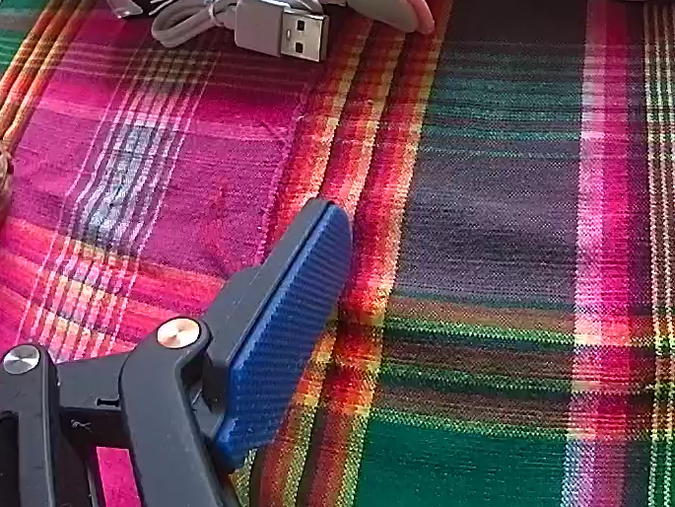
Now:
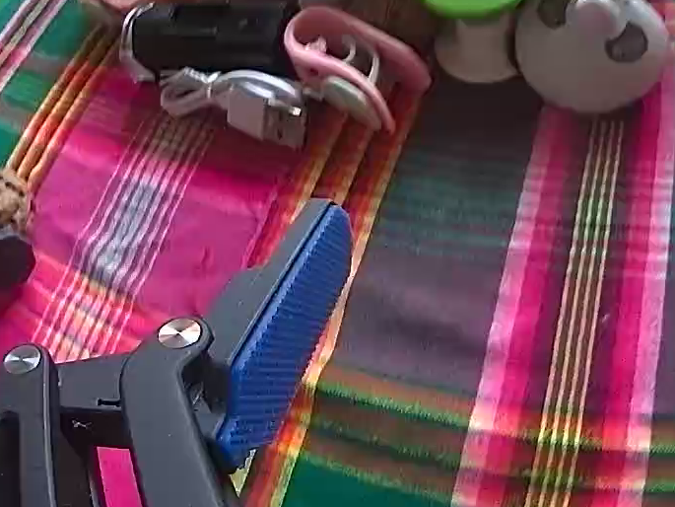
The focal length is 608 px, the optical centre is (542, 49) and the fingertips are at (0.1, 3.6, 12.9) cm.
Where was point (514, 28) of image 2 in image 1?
out of view
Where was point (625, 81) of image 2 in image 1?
out of view
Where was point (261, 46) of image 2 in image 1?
out of view
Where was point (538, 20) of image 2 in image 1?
out of view
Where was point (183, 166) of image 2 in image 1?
[185, 99]
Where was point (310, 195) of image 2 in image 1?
[341, 112]
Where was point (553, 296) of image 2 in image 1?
[638, 187]
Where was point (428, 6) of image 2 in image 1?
out of view
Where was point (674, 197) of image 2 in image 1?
out of view
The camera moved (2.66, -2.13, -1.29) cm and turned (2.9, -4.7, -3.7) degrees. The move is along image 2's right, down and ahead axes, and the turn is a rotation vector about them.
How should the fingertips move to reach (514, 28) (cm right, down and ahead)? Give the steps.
Same point in image 1: out of view, so can't triangulate
Depth by eye ≈ 18.2 cm
Right of the camera = (x - centre x) · depth / focal length = (514 - 542) · 18.2 / 608 = -0.8 cm
Down from the camera = (y - centre y) · depth / focal length = (28 - 49) · 18.2 / 608 = -0.6 cm
From the fingertips = (right, down, depth) - fingertips = (-0.8, -0.6, 18.2) - (0.1, 3.6, 12.9) = (-0.9, -4.2, 5.3) cm
If I closed now, would that point be between the fingertips? no
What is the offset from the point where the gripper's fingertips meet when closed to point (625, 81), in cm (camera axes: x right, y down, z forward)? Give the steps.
Same point in image 1: out of view, so can't triangulate
Depth by eye ≈ 16.8 cm
Right of the camera = (x - centre x) · depth / focal length = (625 - 542) · 16.8 / 608 = 2.3 cm
Down from the camera = (y - centre y) · depth / focal length = (81 - 49) · 16.8 / 608 = 0.9 cm
From the fingertips = (right, down, depth) - fingertips = (2.3, 0.9, 16.8) - (0.1, 3.6, 12.9) = (2.2, -2.7, 3.9) cm
If I closed now, would that point be between the fingertips? no
